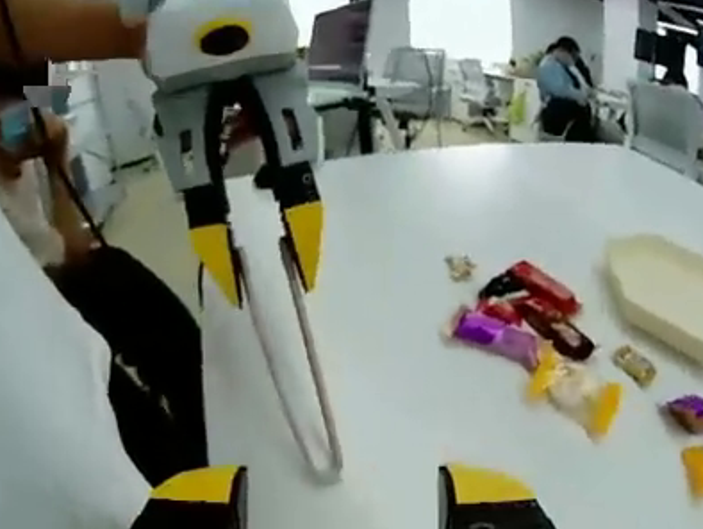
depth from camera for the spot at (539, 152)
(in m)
approximately 0.774 metres

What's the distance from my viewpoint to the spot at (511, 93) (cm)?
approximately 371.3 centimetres

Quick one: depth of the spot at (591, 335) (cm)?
approximately 28.4 centimetres

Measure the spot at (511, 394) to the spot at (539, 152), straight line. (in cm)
approximately 71.5 centimetres

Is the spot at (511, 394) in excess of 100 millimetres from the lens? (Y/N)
Y

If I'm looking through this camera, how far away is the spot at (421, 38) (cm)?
approximately 430.5 centimetres

